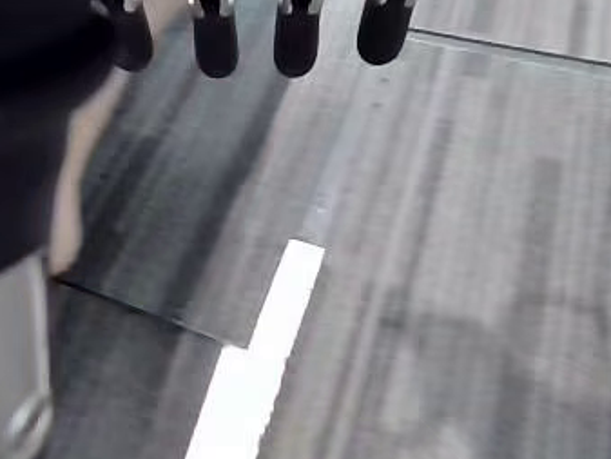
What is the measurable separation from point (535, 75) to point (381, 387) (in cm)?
42.3

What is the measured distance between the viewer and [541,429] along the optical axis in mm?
522

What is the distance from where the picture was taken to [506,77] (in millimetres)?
694

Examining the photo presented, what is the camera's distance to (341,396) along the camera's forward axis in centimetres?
54.5

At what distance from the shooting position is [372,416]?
53.6cm

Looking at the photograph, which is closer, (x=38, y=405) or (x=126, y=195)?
(x=38, y=405)

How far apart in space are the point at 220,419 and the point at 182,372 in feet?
0.194

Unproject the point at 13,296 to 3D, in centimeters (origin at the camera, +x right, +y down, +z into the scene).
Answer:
(-4.0, 0.9, 7.8)

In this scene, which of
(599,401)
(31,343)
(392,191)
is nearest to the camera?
(31,343)

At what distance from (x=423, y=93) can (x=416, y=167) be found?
4.26 inches

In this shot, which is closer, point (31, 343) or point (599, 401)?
point (31, 343)

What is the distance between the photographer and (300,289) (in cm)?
59.2

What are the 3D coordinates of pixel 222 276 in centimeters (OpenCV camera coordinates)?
(-8.9, 4.9, 60.3)

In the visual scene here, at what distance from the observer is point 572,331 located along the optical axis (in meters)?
0.557

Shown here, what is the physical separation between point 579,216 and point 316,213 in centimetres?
27.7

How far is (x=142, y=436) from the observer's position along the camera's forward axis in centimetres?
53.9

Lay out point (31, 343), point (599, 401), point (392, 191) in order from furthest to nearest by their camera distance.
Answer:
point (392, 191)
point (599, 401)
point (31, 343)

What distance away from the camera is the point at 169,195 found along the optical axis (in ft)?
2.133

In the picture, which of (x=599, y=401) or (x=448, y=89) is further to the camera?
(x=448, y=89)

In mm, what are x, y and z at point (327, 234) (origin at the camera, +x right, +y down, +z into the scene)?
(23, 5, 618)

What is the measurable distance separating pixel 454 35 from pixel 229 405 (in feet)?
1.730

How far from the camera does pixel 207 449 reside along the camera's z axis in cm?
53.2

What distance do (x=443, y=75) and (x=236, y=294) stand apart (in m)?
0.373
